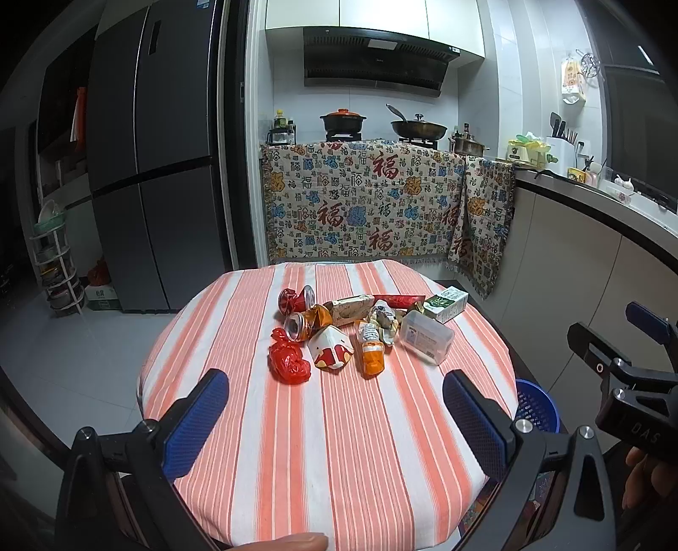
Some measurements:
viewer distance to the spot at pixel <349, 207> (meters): 1.15
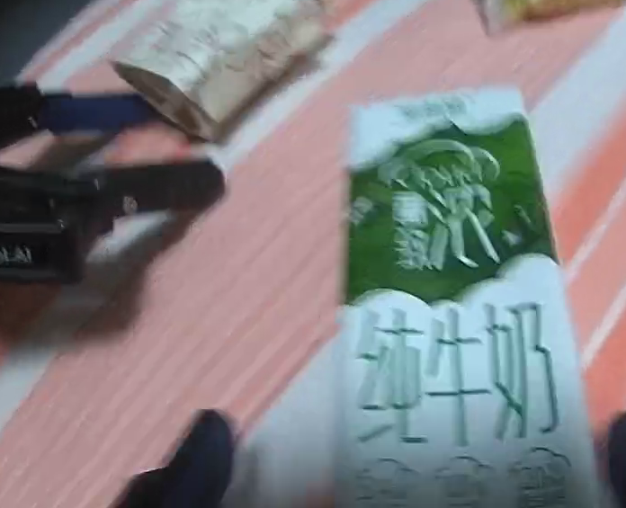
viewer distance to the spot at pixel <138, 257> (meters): 0.19
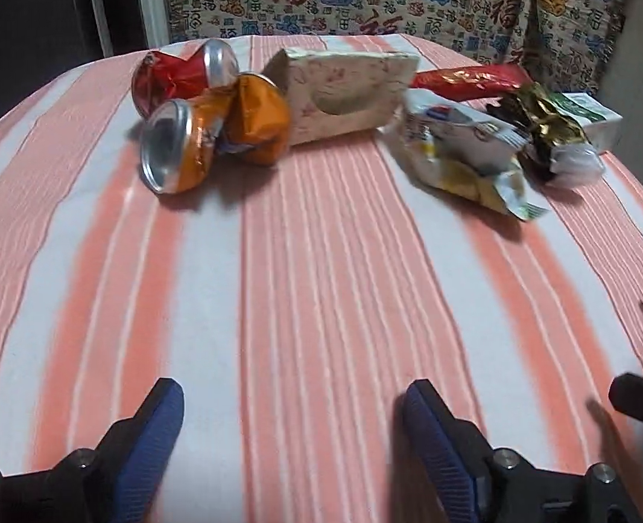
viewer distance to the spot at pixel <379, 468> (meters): 0.11
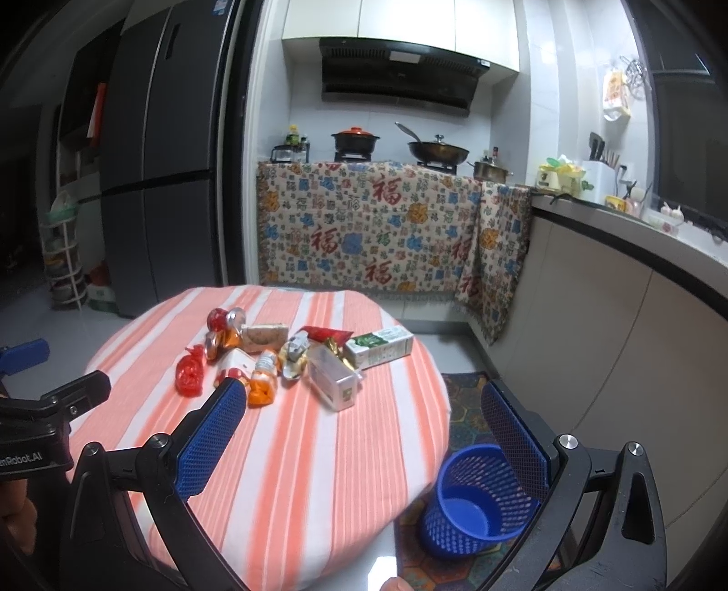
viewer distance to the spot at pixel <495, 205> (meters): 1.03
